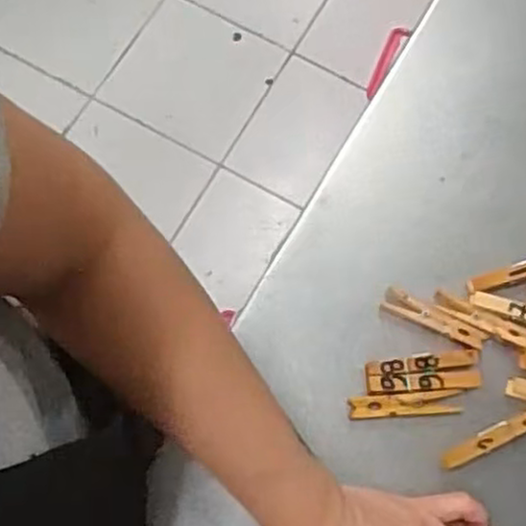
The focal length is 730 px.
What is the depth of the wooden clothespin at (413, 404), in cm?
46.6
